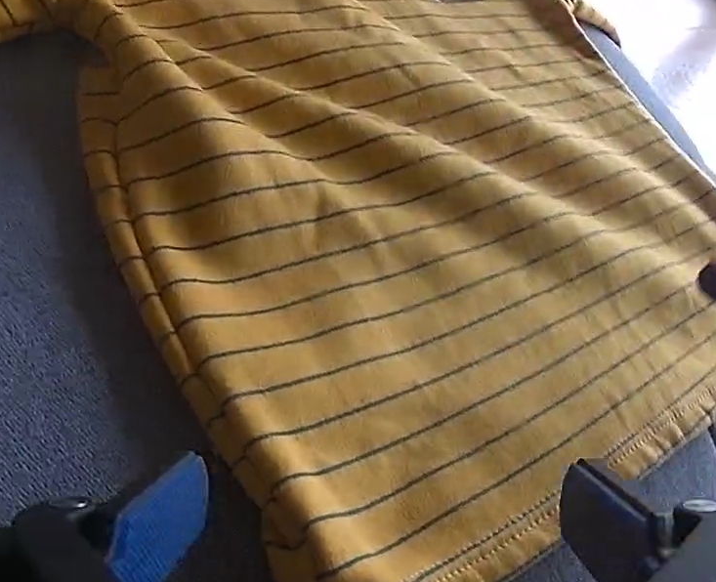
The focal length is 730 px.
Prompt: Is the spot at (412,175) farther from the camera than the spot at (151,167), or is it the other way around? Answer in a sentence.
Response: For the spot at (412,175) versus the spot at (151,167), the deeper object is the spot at (412,175).

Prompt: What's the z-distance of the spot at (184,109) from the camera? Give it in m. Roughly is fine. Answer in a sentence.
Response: The camera depth at the spot at (184,109) is 0.25 m.

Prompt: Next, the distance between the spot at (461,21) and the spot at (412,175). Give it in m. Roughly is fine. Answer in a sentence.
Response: From the spot at (461,21) to the spot at (412,175) it is 0.15 m.

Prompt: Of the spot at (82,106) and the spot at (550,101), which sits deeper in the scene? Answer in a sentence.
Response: Depth comparison of the spot at (82,106) and the spot at (550,101): the farther is the spot at (550,101).

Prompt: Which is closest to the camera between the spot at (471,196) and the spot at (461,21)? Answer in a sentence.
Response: Measured from the camera, the closer of the spot at (471,196) and the spot at (461,21) is the spot at (471,196).

